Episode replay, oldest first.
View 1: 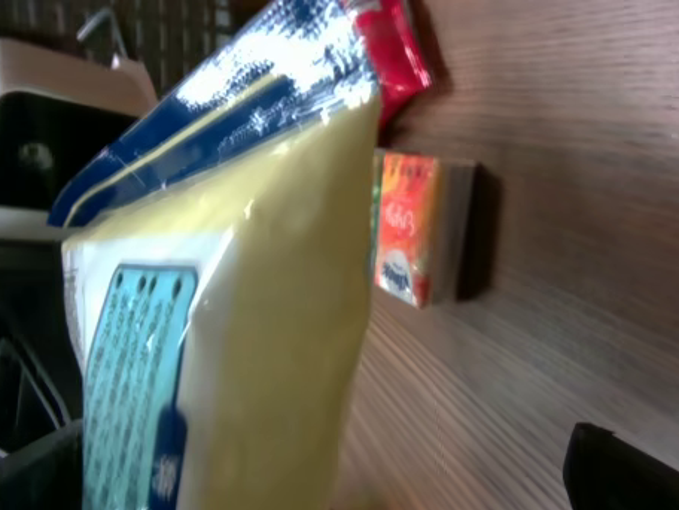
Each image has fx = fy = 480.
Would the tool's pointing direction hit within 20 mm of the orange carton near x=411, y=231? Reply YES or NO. NO
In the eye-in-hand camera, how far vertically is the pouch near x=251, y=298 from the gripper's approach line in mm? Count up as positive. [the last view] +41
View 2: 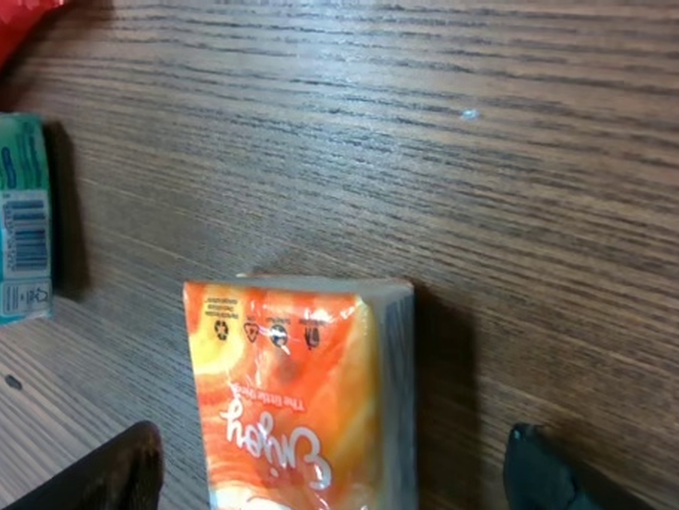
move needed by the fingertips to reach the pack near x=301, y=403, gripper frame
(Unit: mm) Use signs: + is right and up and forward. (-6, +6, +5)
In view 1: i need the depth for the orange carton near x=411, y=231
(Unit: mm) 238
